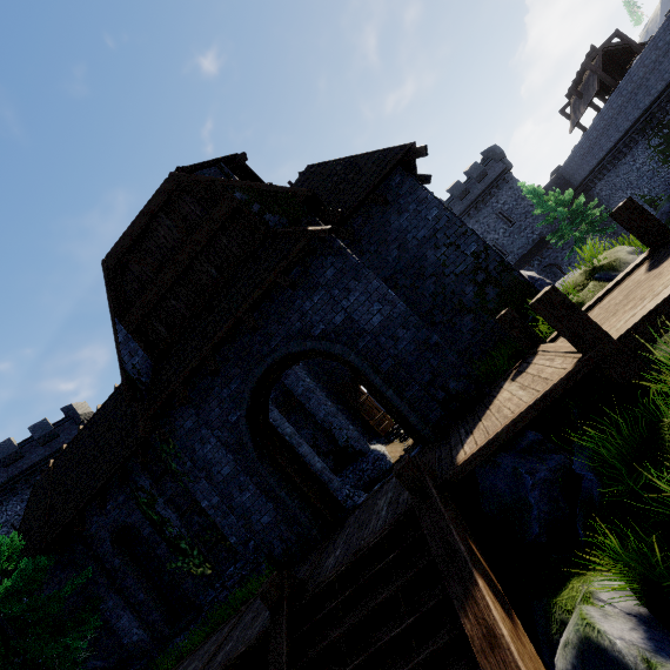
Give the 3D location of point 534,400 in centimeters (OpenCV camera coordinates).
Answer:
(265, 87, 494)

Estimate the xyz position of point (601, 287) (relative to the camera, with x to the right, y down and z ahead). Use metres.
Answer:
(5.92, -1.06, 8.34)

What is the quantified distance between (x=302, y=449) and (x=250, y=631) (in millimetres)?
5620

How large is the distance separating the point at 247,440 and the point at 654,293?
7.95 metres

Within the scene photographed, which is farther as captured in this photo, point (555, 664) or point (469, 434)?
point (469, 434)

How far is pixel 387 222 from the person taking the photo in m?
11.2

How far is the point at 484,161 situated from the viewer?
40782 mm

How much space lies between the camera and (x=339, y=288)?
27.5 ft

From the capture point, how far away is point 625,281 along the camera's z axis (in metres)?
7.17

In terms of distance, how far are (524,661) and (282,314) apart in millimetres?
7136

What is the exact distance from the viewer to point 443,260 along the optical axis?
35.4 feet

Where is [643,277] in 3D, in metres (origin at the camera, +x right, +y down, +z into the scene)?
(5.27, -0.97, 6.41)

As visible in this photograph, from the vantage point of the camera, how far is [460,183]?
134 ft

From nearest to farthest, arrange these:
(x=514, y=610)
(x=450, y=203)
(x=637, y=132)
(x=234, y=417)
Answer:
(x=514, y=610) → (x=234, y=417) → (x=637, y=132) → (x=450, y=203)

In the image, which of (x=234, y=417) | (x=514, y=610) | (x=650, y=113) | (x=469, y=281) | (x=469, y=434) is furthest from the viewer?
(x=650, y=113)

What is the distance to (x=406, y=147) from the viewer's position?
1067 cm

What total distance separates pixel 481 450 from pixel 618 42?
127 ft

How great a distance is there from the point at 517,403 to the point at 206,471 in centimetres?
728

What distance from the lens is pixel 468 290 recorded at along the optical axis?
416 inches

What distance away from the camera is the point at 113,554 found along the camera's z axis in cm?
1328

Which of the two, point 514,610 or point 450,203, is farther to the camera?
point 450,203

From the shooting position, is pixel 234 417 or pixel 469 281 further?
pixel 469 281

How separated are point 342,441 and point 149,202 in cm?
1182
